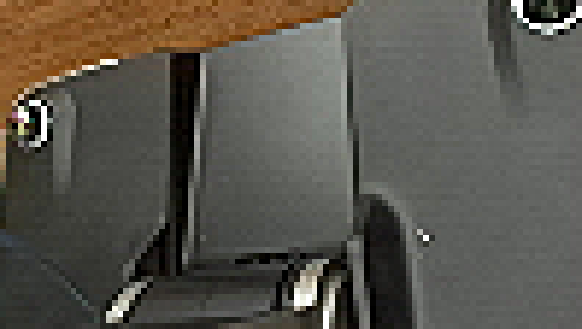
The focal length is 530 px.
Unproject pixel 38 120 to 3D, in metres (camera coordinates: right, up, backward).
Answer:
(-0.268, 0.048, -0.609)

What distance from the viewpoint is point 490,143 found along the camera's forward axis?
1.306 feet

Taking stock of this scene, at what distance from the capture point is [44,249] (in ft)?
1.909

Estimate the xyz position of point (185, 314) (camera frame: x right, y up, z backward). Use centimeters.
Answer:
(-6.8, -9.9, -36.5)

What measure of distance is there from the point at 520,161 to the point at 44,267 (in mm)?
474

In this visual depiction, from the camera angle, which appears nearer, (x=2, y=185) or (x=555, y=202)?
(x=555, y=202)

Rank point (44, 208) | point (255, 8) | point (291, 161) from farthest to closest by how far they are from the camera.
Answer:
point (255, 8), point (44, 208), point (291, 161)

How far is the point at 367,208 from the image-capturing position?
1.405 feet

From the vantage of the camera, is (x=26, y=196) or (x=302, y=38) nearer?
(x=302, y=38)

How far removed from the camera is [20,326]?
58.4 cm

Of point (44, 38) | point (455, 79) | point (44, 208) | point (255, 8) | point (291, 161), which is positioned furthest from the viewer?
point (44, 38)

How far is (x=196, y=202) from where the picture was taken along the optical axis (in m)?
0.538

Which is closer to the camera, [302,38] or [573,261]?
[573,261]

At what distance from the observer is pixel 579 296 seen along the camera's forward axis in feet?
1.195

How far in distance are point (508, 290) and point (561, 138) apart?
12.2 cm

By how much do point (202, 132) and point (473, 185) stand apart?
0.284 metres

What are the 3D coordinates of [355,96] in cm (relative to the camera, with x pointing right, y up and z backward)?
(5.7, 5.9, -45.6)

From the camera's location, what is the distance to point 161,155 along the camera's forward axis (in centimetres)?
53.9

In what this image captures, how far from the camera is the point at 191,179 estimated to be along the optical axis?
0.544m

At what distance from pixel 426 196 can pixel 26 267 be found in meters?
0.427

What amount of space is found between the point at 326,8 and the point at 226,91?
28.7cm

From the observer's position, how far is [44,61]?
3.271ft

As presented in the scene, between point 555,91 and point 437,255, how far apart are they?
0.511ft
